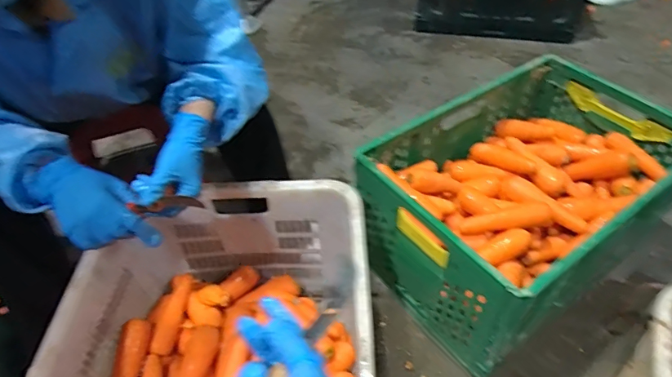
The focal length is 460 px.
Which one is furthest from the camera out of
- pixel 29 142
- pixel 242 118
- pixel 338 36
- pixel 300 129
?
pixel 338 36

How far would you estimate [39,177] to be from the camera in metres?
0.60

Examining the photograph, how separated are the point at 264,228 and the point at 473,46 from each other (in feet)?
4.07

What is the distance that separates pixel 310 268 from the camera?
963mm

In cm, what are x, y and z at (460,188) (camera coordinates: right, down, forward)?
(24.4, 0.0, 89.0)

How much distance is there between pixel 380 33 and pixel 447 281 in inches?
53.61

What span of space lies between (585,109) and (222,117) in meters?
0.85

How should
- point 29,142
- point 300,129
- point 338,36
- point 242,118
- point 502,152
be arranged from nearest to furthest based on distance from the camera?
point 29,142
point 242,118
point 502,152
point 300,129
point 338,36

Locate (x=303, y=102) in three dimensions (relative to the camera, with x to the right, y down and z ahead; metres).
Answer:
(-0.107, -0.285, 1.537)

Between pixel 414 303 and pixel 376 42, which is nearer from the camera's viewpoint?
pixel 414 303

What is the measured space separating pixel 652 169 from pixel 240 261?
909mm

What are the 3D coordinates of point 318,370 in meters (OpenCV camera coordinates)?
(-0.013, 0.132, 0.331)

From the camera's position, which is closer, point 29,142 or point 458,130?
point 29,142

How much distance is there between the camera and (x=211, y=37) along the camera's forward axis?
2.416 feet

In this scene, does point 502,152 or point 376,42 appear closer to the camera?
point 502,152

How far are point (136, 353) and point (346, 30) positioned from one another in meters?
1.52

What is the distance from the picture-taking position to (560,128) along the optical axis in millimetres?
1124

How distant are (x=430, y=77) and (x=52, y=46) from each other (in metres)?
1.23

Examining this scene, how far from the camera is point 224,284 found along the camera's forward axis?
3.015 feet

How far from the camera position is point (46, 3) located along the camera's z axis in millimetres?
574

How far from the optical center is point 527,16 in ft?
5.77

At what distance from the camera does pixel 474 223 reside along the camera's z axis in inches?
33.28

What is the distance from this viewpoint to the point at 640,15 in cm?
196.9
